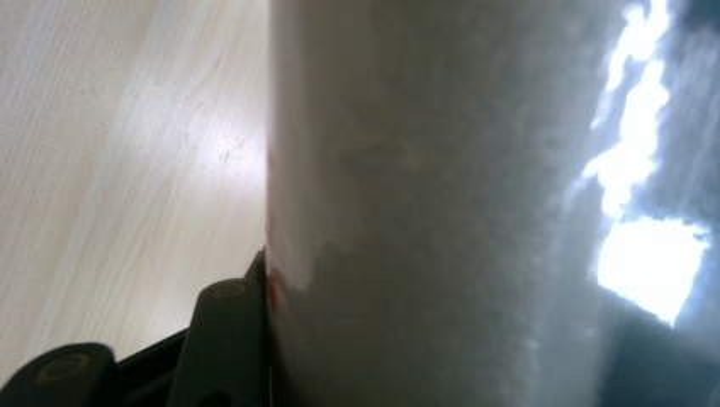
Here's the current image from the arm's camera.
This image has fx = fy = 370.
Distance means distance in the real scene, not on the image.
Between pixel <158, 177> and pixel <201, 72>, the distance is 3.2 inches.
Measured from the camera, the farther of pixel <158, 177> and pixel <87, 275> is pixel <158, 177>.
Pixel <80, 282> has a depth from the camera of 8.1 inches.
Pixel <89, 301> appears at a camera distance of 8.6 inches.
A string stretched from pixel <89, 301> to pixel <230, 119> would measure 7.0 inches.
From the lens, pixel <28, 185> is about 6.2 inches away.
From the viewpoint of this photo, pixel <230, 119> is 12.8 inches away.
